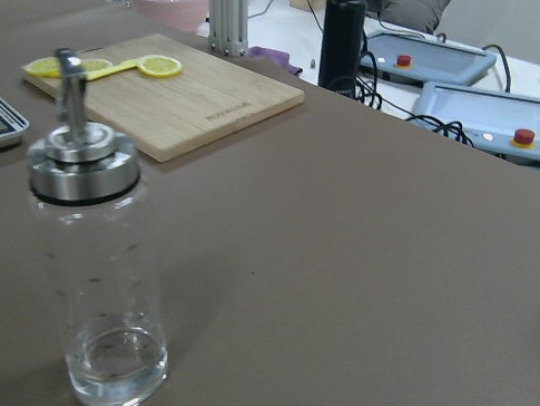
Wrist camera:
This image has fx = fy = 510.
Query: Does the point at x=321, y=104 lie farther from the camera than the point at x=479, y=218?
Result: Yes.
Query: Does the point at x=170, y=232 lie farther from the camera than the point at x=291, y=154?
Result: No.
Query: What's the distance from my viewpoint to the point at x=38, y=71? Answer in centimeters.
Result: About 70.5 centimeters.
